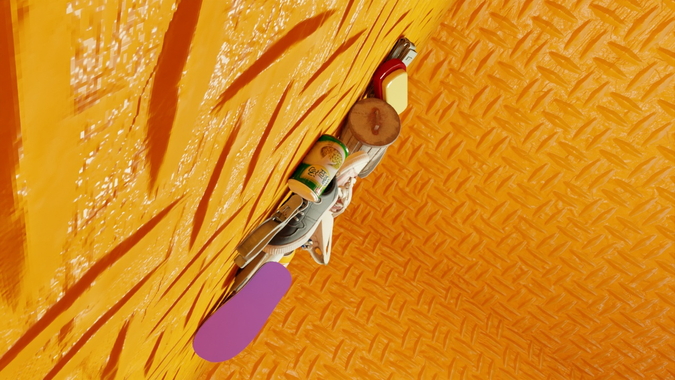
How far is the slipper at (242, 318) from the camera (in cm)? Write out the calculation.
Edge pixels: (201, 358), (288, 270)
Physical span across the view ~ 28.7 cm
Span in the image = sqrt((288 - 201)**2 + (358 - 270)**2) = 124 px
Focal length ~ 480 px
Depth = focal length * physical span / span in the image = 480 * 28.7 / 124 = 111.1 cm
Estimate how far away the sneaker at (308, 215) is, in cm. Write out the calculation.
Edge pixels: (336, 176), (263, 251)
Physical span across the view ~ 21.6 cm
Span in the image = sqrt((336 - 263)**2 + (251 - 176)**2) = 105 px
Depth = focal length * physical span / span in the image = 480 * 21.6 / 105 = 98.7 cm
